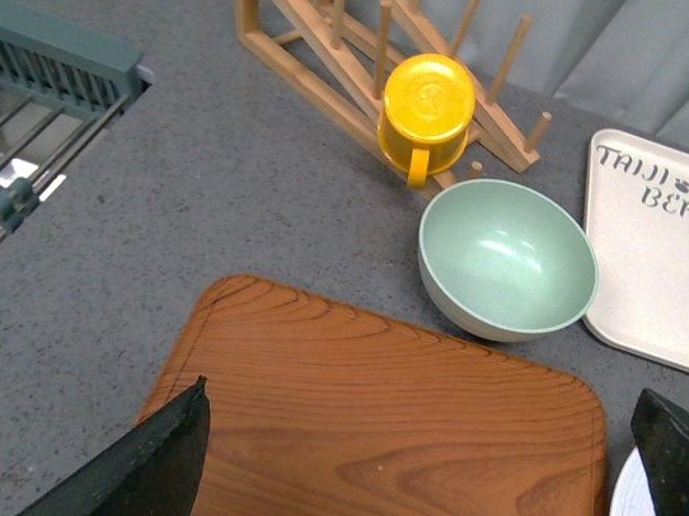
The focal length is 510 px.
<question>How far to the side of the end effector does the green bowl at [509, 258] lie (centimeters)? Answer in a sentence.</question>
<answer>Lining my fingers up with the green bowl at [509, 258] takes a sideways move of 10.5 centimeters to the right.</answer>
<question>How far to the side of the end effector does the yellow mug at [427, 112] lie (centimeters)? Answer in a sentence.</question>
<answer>Lining my fingers up with the yellow mug at [427, 112] takes a sideways move of 3.1 centimeters to the right.</answer>
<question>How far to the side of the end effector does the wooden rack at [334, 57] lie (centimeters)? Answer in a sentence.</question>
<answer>Lining my fingers up with the wooden rack at [334, 57] takes a sideways move of 4.0 centimeters to the left.</answer>
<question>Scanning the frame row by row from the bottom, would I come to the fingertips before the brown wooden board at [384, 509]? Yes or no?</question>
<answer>No.</answer>
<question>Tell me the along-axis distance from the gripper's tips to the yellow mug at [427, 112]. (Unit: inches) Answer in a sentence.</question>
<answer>Counting only the direction the gripper points, the yellow mug at [427, 112] is ahead of the jaw tips by 12.1 inches.</answer>
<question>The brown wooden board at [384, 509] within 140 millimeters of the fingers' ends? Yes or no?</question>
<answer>No</answer>
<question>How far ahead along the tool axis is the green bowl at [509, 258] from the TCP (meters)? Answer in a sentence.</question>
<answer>The axial distance from the jaws to the green bowl at [509, 258] is 0.309 meters.</answer>
